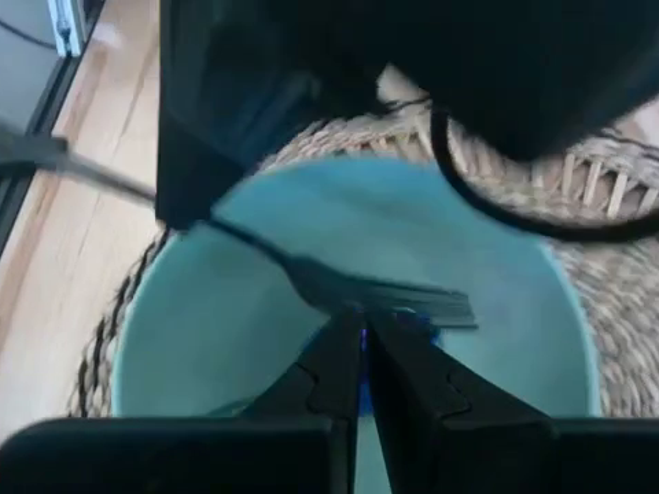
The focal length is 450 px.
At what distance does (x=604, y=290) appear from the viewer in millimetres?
222

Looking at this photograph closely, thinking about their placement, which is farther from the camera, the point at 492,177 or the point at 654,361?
the point at 492,177

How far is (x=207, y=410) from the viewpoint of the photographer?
16.2 cm

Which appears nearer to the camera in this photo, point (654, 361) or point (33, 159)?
point (654, 361)

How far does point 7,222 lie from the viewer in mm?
285

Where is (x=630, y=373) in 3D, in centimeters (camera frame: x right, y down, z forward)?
(13.4, 5.7, 19.8)

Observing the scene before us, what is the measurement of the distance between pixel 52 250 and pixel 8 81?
0.198m

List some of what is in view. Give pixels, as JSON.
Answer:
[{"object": "bowl", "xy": [293, 343]}]

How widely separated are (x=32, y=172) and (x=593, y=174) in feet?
1.193

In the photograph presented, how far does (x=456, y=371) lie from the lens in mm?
73

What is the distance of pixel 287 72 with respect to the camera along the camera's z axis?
0.091 metres

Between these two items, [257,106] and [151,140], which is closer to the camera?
[257,106]

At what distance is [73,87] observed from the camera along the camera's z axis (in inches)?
14.01

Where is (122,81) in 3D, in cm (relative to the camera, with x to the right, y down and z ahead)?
(-16.6, -13.3, 35.4)

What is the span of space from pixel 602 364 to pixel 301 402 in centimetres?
19.3

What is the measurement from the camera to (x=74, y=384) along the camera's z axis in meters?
0.222

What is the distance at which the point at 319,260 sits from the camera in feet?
0.618

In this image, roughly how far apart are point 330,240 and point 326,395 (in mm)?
126
